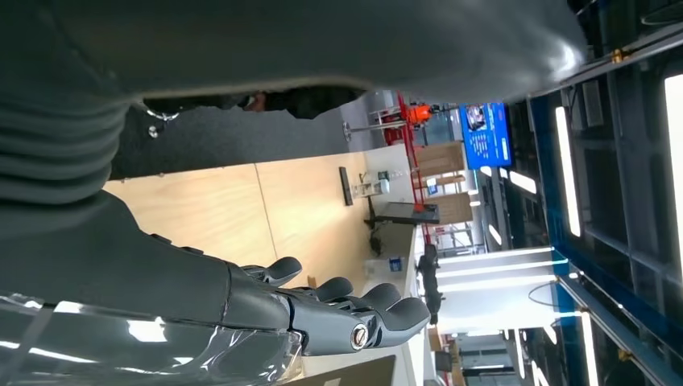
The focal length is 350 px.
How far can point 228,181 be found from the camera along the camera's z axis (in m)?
0.64

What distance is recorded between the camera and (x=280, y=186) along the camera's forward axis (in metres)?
0.85

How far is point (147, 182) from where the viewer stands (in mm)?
447

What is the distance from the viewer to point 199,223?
1.766ft

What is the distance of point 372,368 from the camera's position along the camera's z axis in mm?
547

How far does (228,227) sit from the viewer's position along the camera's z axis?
2.017 feet

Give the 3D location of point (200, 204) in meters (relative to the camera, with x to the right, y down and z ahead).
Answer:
(-0.221, 0.012, 0.546)

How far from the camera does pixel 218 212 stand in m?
0.59

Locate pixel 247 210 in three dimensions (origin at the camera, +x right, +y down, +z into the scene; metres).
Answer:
(-0.183, 0.026, 0.686)

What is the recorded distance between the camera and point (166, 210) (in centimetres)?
47.4

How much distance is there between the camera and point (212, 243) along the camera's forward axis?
56.0 cm
